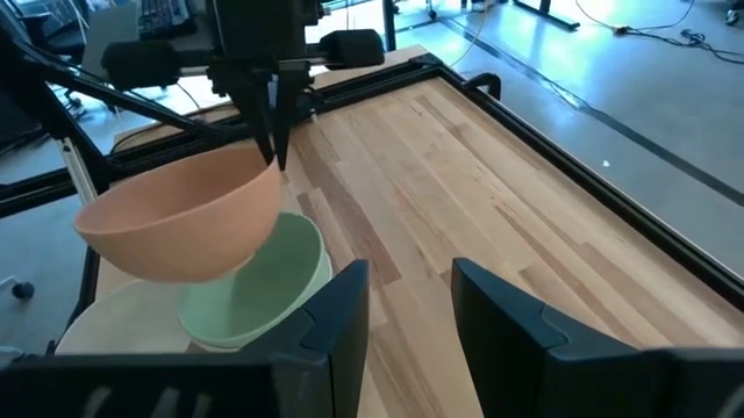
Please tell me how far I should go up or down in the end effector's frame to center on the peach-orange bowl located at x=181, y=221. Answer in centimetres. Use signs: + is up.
-3.7
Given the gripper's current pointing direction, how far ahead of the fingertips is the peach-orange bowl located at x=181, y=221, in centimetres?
12.8
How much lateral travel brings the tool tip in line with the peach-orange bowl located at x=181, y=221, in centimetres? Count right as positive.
-13.8
